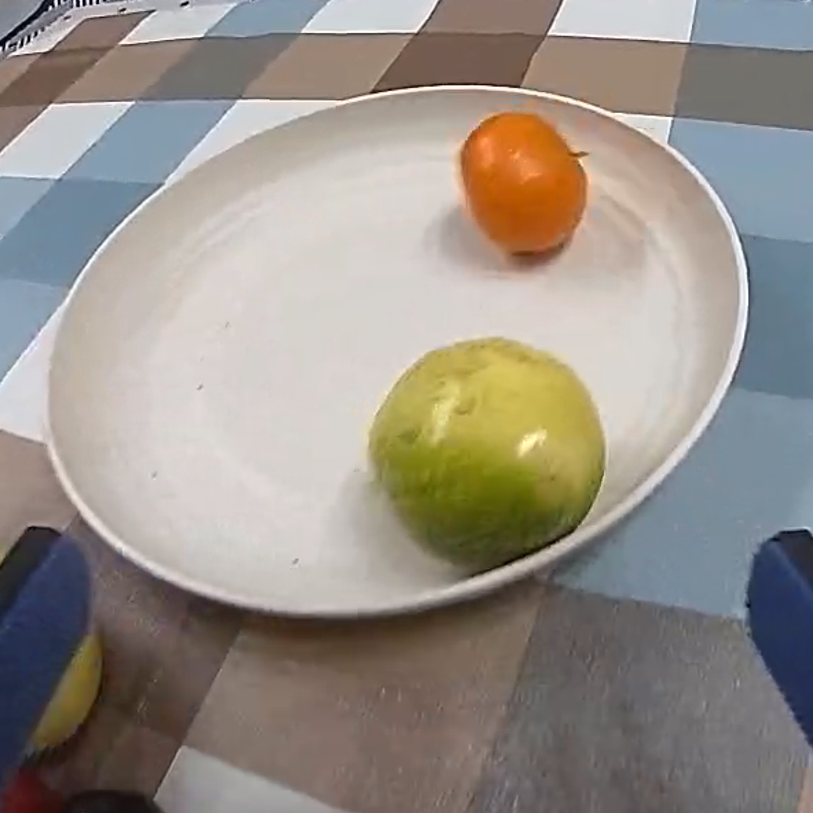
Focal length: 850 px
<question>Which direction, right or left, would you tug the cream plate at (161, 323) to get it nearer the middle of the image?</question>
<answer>right</answer>
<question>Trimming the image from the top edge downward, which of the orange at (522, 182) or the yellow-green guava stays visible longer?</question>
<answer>the yellow-green guava</answer>
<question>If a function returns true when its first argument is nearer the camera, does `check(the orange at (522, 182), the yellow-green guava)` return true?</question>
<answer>no</answer>
